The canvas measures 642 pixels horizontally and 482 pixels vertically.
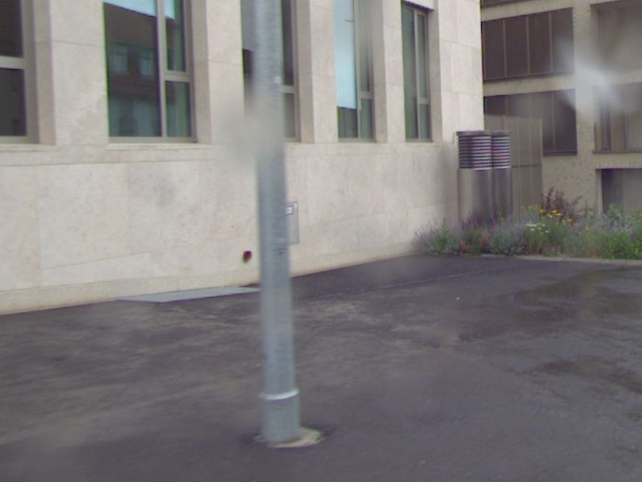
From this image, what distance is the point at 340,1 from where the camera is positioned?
52.5 ft

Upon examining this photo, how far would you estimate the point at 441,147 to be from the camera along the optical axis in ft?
63.1

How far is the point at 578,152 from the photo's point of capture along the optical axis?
27.7 m

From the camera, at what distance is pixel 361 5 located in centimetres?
1704

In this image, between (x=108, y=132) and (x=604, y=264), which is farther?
(x=604, y=264)

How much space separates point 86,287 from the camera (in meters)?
10.8

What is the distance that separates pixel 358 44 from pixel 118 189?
721 cm

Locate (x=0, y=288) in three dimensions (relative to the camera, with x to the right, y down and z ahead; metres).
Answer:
(-3.62, 0.50, 9.88)

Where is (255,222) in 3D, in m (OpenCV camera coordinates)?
(-1.06, -0.31, 13.51)

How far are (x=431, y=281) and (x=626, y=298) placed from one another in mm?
3262

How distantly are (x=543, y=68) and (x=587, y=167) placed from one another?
4007mm

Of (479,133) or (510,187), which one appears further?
(510,187)

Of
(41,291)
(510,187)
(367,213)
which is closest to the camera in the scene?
(41,291)

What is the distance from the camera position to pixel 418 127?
18.8 meters

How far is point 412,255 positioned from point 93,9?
339 inches

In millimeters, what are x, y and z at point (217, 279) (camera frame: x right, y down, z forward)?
(-1565, 546, 12797)

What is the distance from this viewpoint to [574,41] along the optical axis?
2738 cm

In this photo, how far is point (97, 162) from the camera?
1091cm

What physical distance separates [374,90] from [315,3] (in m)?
2.93

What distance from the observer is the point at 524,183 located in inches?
945

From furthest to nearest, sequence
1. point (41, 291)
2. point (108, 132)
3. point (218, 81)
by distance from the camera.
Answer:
1. point (218, 81)
2. point (108, 132)
3. point (41, 291)

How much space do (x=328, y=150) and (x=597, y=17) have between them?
1899 centimetres

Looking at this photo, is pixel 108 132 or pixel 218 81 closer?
pixel 108 132
